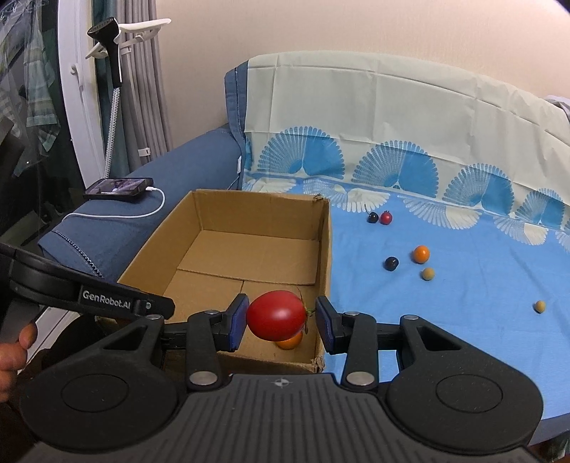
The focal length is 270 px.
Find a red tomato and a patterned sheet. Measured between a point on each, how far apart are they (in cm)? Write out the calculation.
Red tomato: at (276, 315), depth: about 12.8 cm
Patterned sheet: at (463, 271), depth: about 49.4 cm
Difference across the image: about 41.0 cm
Depth difference = 49.4 - 12.8 = 36.6 cm
Straight-line distance = sqrt(difference across the image^2 + depth difference^2) = sqrt(41.0^2 + 36.6^2) = 55.0 cm
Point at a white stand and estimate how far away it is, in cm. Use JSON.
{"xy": [118, 43], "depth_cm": 56.2}
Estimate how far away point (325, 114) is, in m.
0.726
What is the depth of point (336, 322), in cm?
10.1
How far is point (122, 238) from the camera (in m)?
0.408
